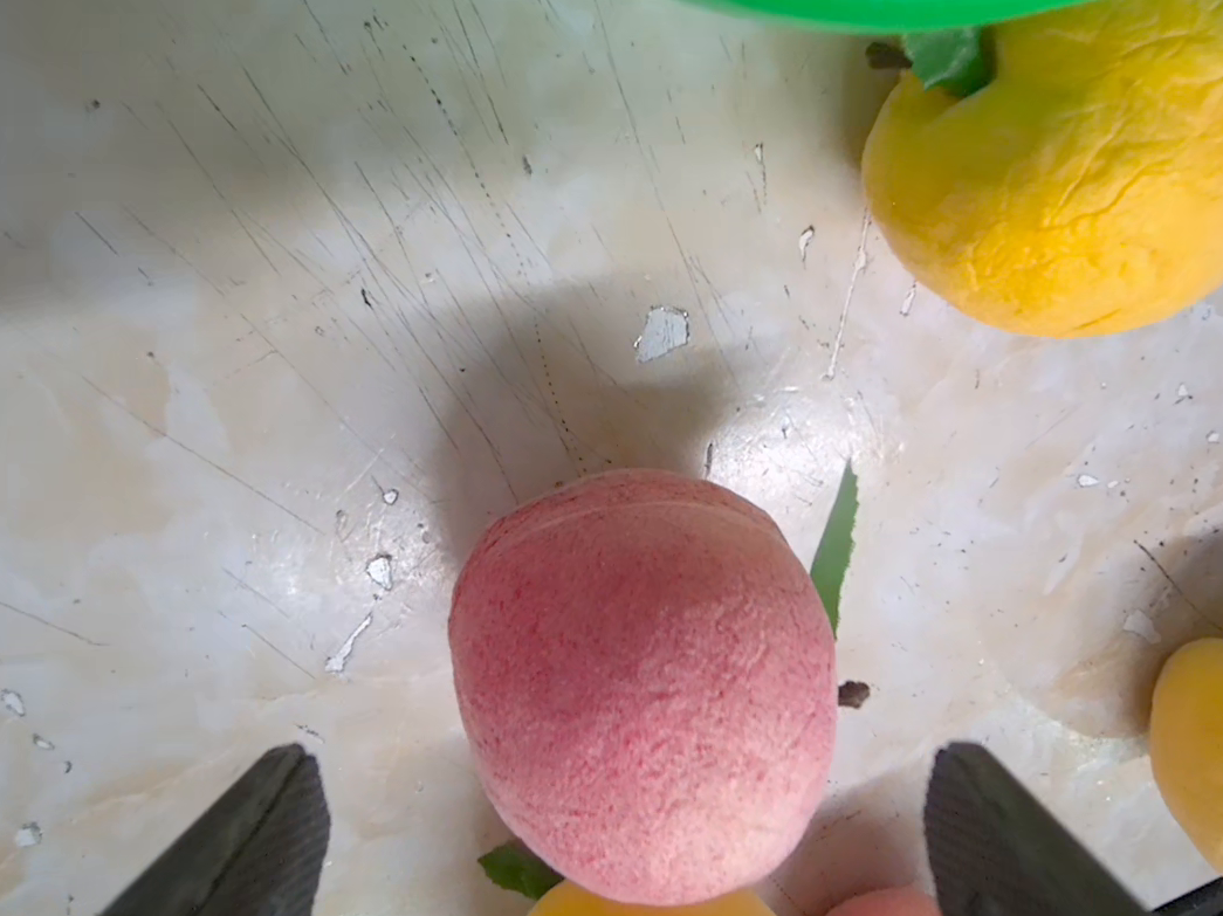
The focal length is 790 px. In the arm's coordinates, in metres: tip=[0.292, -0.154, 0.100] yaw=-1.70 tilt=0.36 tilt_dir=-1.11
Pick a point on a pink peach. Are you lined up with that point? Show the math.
Pink peach: at (645, 687)
Where the gripper would land: (541, 611)
Offset right in the picture ~ 0.014 m
Offset up in the picture ~ -0.006 m
Picture right, in the arm's axes = (cos(yaw), sin(yaw)) = (cos(-1.70), sin(-1.70)) = (-0.129, -0.992)
Picture up, in the arm's axes = (-sin(yaw), cos(yaw)) = (0.992, -0.129)
Move = offset right * picture right + offset up * picture up = 0.014 * (-0.129, -0.992) + (-0.006) * (0.992, -0.129) = (-0.008, -0.013) m
Goal = tip + move = (0.292, -0.154) + (-0.008, -0.013) = (0.284, -0.167) m
Distance to move = sqrt((-0.008)**2 + (-0.013)**2) = 0.015 m
Lined up (within 0.02 m)? 0.015 < 0.02, so yes
